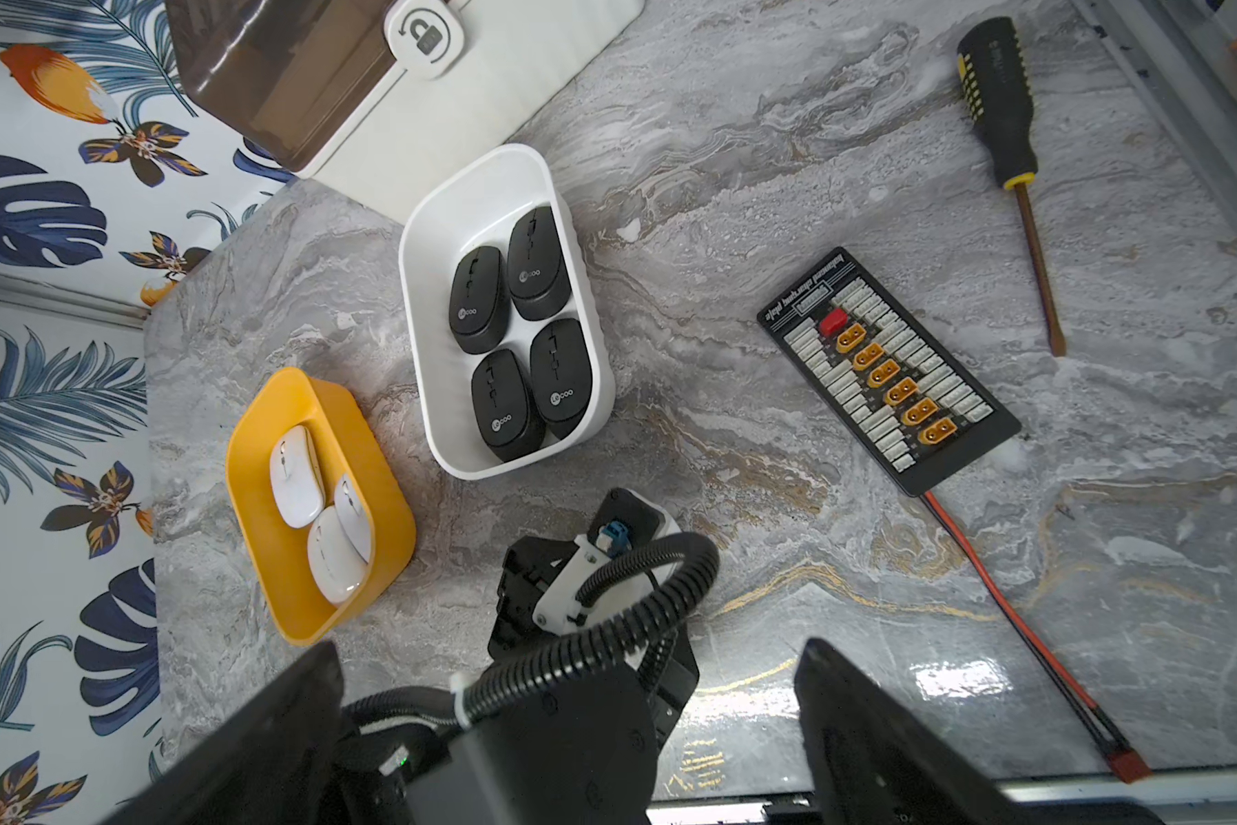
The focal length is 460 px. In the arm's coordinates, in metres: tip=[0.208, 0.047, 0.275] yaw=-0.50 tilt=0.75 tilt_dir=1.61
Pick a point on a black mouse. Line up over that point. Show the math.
Black mouse: at (536, 265)
Spot straight below the gripper: (736, 540)
Offset right in the image ~ -0.149 m
Offset up in the image ~ 0.209 m
Image right, in the arm's axes = (cos(yaw), sin(yaw)) = (cos(-0.50), sin(-0.50)) = (0.878, -0.479)
Image up, in the arm's axes = (-sin(yaw), cos(yaw)) = (0.479, 0.878)
Move = offset right * image right + offset up * image up = -0.149 * (0.878, -0.479) + 0.209 * (0.479, 0.878) = (-0.031, 0.255) m
New position = tip + move = (0.208, 0.047) + (-0.031, 0.255) = (0.177, 0.302) m
Length of the move = sqrt((-0.031)**2 + 0.255**2) = 0.257 m
Lined up to begin with (within 0.02 m)? 0.257 >= 0.02, so no
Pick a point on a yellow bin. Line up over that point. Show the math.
Yellow bin: at (348, 457)
Spot straight below the gripper: (736, 540)
Offset right in the image ~ -0.354 m
Offset up in the image ~ 0.058 m
Image right, in the arm's axes = (cos(yaw), sin(yaw)) = (cos(-0.50), sin(-0.50)) = (0.878, -0.479)
Image up, in the arm's axes = (-sin(yaw), cos(yaw)) = (0.479, 0.878)
Move = offset right * image right + offset up * image up = -0.354 * (0.878, -0.479) + 0.058 * (0.479, 0.878) = (-0.283, 0.220) m
New position = tip + move = (0.208, 0.047) + (-0.283, 0.220) = (-0.075, 0.267) m
Length of the move = sqrt((-0.283)**2 + 0.220**2) = 0.358 m
Lined up to begin with (within 0.02 m)? 0.358 >= 0.02, so no
